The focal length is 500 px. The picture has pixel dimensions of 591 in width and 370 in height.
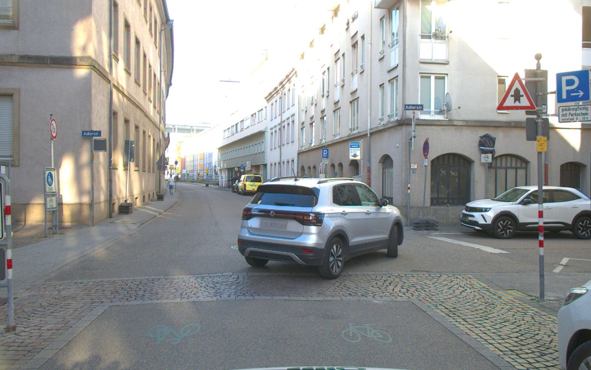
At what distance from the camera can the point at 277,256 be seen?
311 inches

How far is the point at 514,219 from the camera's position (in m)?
15.2

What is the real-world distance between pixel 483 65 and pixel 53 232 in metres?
15.3

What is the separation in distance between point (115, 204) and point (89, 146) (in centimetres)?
441

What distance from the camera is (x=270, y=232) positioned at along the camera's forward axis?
26.3 feet

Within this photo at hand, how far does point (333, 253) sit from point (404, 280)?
1.26 meters

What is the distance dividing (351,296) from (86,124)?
1259 centimetres

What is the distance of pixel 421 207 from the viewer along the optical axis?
17999 mm

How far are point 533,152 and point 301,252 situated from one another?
1415cm

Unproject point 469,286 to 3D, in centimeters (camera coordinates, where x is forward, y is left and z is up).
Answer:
(787, -268, -157)

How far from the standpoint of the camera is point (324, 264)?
784 centimetres

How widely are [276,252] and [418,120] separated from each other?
37.7 feet

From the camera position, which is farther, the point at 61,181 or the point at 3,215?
the point at 61,181

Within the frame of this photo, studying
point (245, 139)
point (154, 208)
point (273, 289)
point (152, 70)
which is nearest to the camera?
point (273, 289)

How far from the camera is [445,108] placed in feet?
58.2

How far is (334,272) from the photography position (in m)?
7.91

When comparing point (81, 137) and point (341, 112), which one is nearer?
point (81, 137)

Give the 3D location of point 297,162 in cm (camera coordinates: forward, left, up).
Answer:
(3983, 25, 152)

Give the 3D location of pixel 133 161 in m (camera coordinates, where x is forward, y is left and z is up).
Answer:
(21.40, 7.20, 0.85)

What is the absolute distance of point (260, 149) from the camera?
5656 centimetres

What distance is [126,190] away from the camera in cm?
2255

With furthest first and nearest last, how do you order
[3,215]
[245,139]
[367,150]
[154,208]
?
[245,139], [154,208], [367,150], [3,215]

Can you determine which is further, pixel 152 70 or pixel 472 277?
pixel 152 70
